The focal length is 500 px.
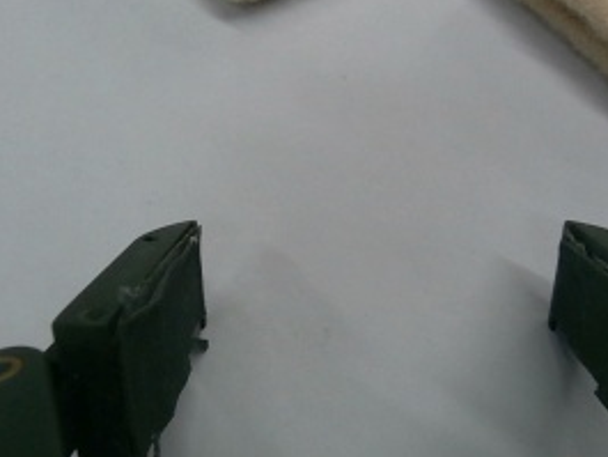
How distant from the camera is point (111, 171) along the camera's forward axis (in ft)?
0.442

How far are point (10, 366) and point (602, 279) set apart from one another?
0.085 metres

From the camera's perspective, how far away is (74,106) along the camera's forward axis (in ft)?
0.479

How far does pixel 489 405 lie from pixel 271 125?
0.090 metres

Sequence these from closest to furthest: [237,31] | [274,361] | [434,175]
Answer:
[274,361]
[434,175]
[237,31]

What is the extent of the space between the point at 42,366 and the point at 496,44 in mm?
149

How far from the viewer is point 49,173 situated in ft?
0.444

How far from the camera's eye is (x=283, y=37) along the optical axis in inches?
6.17

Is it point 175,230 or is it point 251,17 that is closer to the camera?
point 175,230

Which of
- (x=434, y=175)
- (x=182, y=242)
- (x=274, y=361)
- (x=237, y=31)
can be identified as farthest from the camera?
(x=237, y=31)

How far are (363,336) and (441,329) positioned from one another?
0.018 m

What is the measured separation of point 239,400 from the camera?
0.106 m

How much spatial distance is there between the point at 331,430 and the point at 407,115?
8.6cm

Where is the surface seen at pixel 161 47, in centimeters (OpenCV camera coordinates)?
(-4.4, -5.6, 15.6)

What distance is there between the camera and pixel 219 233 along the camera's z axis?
12.5cm

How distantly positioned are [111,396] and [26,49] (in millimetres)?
135

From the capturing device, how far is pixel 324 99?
0.144 meters

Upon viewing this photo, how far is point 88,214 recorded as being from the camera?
0.422 ft

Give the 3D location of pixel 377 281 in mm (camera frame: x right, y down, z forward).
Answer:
(18, 12, 117)

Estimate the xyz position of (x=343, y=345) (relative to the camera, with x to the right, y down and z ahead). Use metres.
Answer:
(0.009, 0.026, 0.110)

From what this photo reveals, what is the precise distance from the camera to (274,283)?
0.118 m

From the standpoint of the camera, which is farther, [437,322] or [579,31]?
[579,31]

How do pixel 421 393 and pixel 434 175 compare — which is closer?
pixel 421 393
